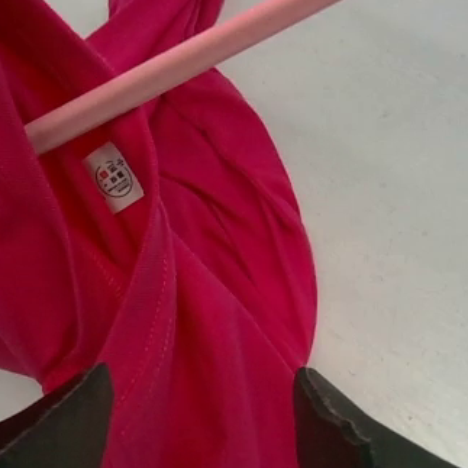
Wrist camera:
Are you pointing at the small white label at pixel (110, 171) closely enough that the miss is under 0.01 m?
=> No
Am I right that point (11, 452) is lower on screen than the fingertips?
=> Yes
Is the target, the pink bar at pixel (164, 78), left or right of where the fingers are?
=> Left
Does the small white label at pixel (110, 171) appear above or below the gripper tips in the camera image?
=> Above
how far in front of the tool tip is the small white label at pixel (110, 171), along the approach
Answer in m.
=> 0.089 m
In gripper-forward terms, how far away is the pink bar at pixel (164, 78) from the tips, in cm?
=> 10.1 cm
